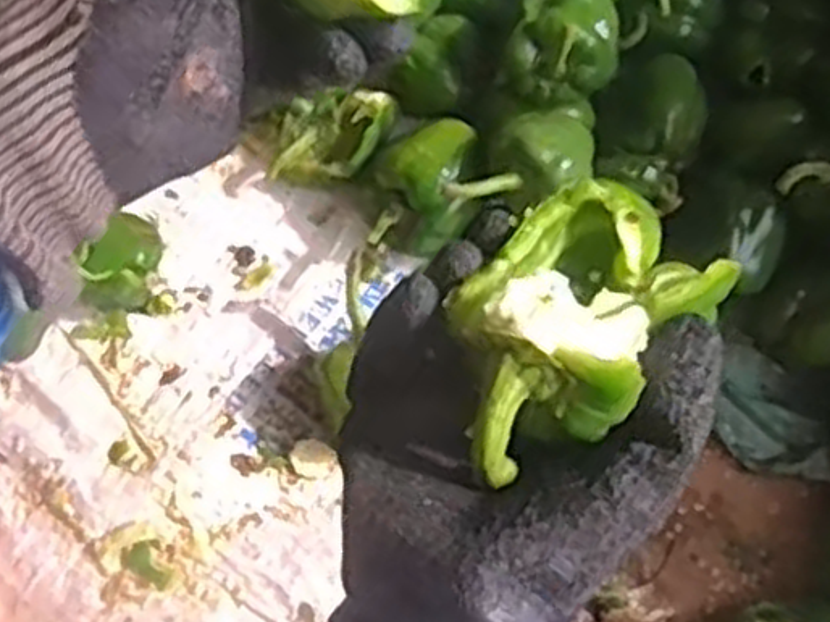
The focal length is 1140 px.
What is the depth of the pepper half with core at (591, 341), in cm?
35.2
